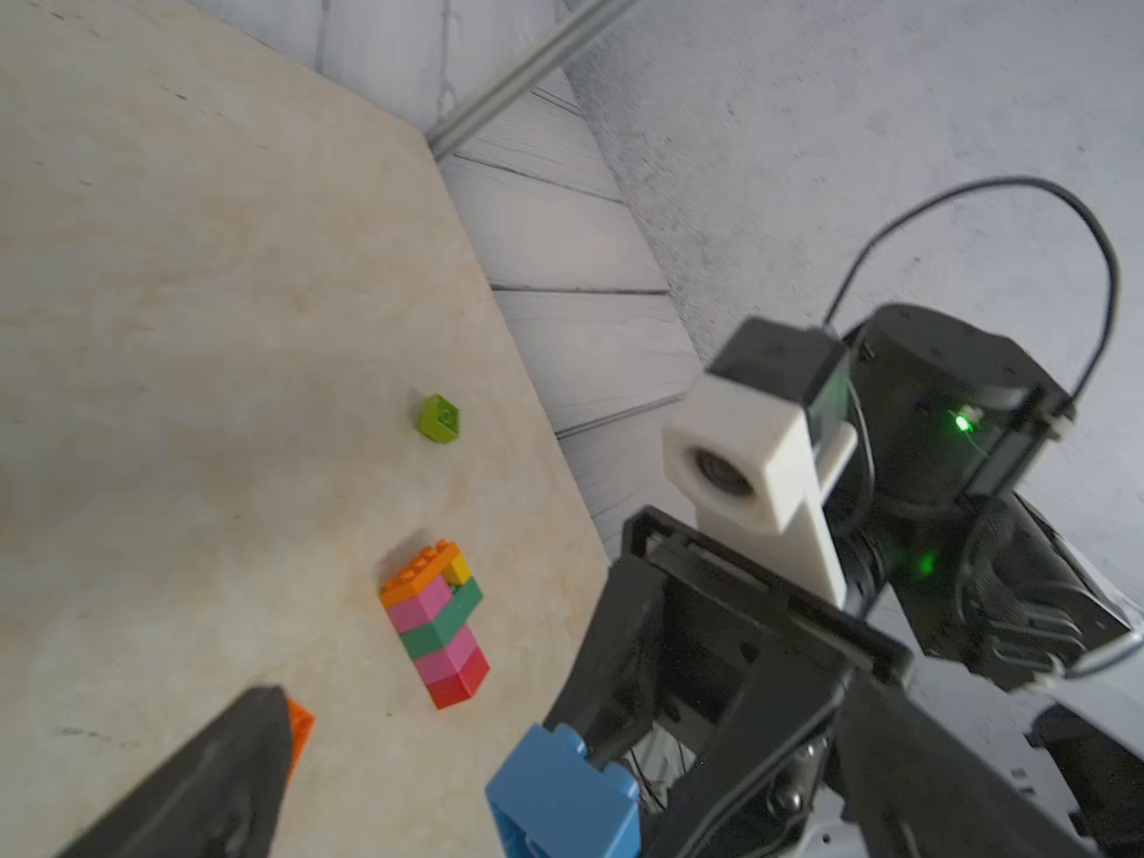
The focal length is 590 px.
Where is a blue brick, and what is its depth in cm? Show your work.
Position in the image: (564, 809)
Opposite edges: (486, 795), (638, 795)
Size in pixels = 638 − 486 = 152 px
True size ≈ 3.5 cm
Depth = focal length × true size ÷ size in pixels = 590 × 3.5 ÷ 152 = 13.6 cm
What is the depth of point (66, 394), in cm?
29.4
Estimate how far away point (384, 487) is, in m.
0.464
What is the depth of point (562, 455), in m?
0.794
